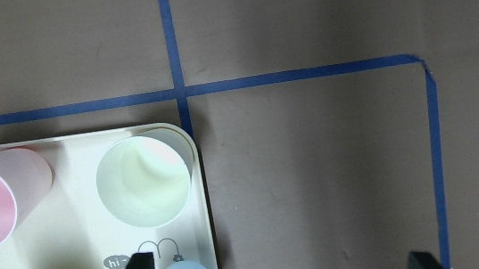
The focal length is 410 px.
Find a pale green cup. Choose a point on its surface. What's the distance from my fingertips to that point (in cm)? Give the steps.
Where the fingertips would meet: pixel (285, 260), depth ~ 16.0 cm
Pale green cup: pixel (142, 180), depth ~ 40.3 cm
Forward = object depth - fingertip depth = 40.3 - 16.0 = 24.3 cm
Right of the fingertips ~ -12.0 cm
Down from the fingertips ~ 0.9 cm
Distance = sqrt(forward**2 + right**2 + down**2) = sqrt(24.3**2 + (-12.0)**2 + 0.9**2) = 27.1 cm
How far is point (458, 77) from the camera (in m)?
0.396
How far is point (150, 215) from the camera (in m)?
0.361
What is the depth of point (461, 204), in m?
0.418
